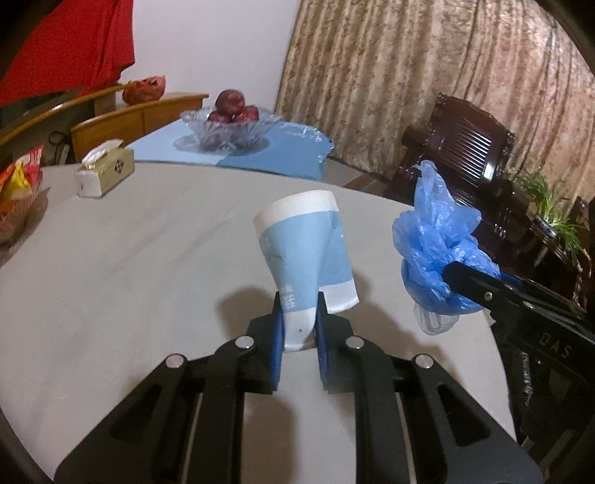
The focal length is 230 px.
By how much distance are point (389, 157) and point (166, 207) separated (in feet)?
6.71

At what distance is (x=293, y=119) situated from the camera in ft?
7.15

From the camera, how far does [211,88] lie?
1432mm

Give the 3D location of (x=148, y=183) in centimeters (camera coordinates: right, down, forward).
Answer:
(-28.5, -11.5, 35.3)

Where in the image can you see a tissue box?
(104, 173)

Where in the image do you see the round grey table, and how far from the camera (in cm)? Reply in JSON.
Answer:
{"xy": [130, 261], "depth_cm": 21.9}

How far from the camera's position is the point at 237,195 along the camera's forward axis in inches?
14.27

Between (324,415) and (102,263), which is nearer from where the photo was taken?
(324,415)

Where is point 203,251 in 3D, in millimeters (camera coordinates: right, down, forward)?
(-114, 8, 257)

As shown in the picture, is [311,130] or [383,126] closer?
[311,130]

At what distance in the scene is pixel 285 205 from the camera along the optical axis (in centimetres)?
11.0

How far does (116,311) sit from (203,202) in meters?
0.21

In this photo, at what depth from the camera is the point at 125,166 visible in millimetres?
346

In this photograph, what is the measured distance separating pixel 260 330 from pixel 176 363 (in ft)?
0.12

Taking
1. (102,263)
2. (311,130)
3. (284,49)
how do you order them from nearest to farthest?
(102,263), (311,130), (284,49)

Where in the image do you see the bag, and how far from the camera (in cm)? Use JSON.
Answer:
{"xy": [435, 253], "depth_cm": 12.9}

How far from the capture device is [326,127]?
6.728 ft

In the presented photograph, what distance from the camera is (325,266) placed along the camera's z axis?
0.391 feet

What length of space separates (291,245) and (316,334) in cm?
4.1

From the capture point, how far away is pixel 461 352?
0.20 m
